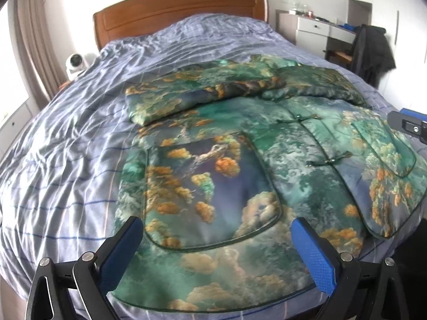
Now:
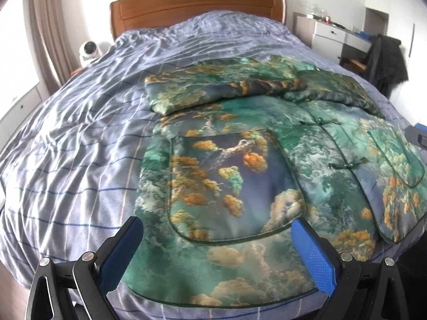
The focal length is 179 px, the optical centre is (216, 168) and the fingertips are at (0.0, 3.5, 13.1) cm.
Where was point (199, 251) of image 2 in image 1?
[172, 258]
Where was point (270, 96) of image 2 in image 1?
[247, 97]
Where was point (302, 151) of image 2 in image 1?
[278, 151]
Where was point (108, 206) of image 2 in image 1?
[93, 219]
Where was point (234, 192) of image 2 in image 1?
[206, 199]
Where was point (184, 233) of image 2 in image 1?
[157, 241]
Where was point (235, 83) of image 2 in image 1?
[211, 87]
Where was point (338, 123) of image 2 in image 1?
[318, 118]
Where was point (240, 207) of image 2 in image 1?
[212, 213]
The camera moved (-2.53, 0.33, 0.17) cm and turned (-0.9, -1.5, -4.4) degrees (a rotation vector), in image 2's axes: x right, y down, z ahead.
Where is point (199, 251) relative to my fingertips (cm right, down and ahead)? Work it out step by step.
In image 1: (172, 258)
Lens distortion: too large to triangulate
Depth by eye ~ 13.7 cm
Right of the camera ~ -1.4 cm
Down from the camera ~ 6.9 cm
From the fingertips = (right, down, depth) - fingertips = (-1.4, 6.9, 13.7) - (0.0, 3.5, 13.1) = (-1.4, 3.4, 0.6) cm
Between the fingers? no
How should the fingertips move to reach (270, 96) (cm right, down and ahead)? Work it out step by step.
In image 1: (247, 97)
Lens distortion: too large to triangulate
Depth by eye ~ 31.1 cm
Right of the camera ~ 10.3 cm
Down from the camera ~ -13.6 cm
From the fingertips = (right, down, depth) - fingertips = (10.3, -13.6, 31.1) - (0.0, 3.5, 13.1) = (10.3, -17.1, 18.0) cm
Between the fingers? no
